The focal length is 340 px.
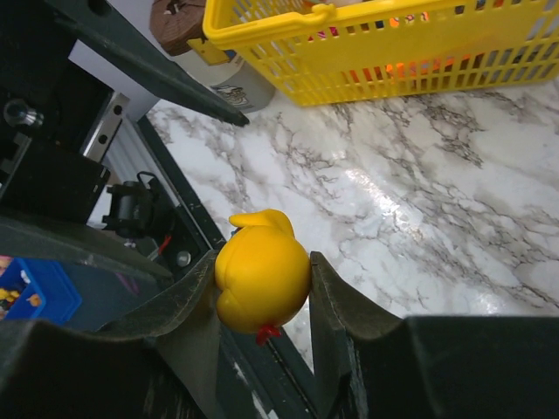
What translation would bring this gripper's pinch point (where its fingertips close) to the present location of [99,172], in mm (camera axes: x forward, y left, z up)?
(54, 103, 43)

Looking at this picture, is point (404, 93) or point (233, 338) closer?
point (404, 93)

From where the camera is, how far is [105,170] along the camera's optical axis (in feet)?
0.677

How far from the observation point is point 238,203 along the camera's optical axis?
0.622 m

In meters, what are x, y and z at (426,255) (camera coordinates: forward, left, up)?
(0.486, -0.206, -0.063)

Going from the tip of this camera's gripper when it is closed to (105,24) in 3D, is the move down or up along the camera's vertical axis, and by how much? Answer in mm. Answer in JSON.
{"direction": "up", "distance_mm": 102}

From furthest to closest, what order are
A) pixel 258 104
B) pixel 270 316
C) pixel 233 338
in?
pixel 258 104
pixel 233 338
pixel 270 316

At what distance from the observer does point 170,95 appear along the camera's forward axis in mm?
174

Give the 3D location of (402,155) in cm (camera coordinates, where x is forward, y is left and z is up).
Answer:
(52.8, -18.6, 8.6)

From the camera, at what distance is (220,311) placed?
0.394ft

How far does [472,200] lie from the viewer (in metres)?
0.478

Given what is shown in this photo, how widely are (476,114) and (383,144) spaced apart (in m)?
0.138

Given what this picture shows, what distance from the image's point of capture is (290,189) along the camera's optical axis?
588mm

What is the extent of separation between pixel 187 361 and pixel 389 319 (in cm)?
4.7

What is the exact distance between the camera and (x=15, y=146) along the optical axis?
0.172 m

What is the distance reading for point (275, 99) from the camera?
2.096 ft

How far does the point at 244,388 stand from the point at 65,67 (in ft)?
1.680

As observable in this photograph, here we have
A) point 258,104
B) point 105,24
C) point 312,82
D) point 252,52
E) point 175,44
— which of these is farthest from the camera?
point 258,104

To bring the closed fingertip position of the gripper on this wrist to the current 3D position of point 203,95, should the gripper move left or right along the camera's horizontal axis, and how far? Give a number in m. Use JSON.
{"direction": "left", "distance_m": 0.032}

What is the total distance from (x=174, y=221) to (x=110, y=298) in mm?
210

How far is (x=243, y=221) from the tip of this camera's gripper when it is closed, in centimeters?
1.9

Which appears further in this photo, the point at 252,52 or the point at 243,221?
the point at 252,52

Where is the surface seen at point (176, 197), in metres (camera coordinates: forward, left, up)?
(0.678, 0.208, 0.027)

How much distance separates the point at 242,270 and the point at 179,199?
23.22 inches

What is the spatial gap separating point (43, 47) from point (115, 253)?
0.337 ft

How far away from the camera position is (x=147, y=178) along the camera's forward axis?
28.12 inches

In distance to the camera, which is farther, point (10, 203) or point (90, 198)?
point (90, 198)
